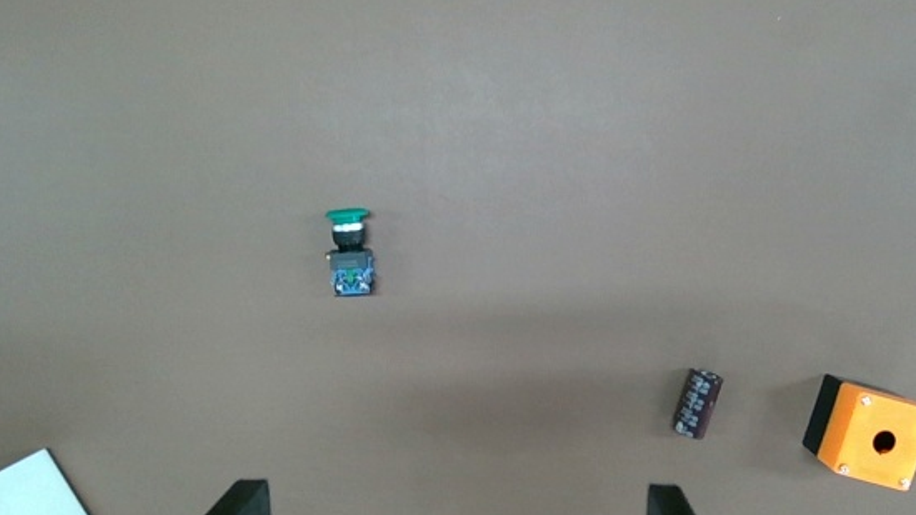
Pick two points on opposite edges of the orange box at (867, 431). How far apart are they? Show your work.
True span ≈ 8.3 cm
Edge pixels: (852, 478), (881, 391)
Span in the image = √((881 − 852)² + (478 − 391)²) = 92 px
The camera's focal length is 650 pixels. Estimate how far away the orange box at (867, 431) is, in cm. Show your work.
Distance from the camera = focal length × true span ÷ span in the image = 650 × 8.3 ÷ 92 = 58.6 cm
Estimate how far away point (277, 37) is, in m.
0.589
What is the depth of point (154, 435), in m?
0.629
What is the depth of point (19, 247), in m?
0.607
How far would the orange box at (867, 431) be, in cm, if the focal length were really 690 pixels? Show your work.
Distance from the camera = focal length × true span ÷ span in the image = 690 × 8.3 ÷ 92 = 62.3 cm
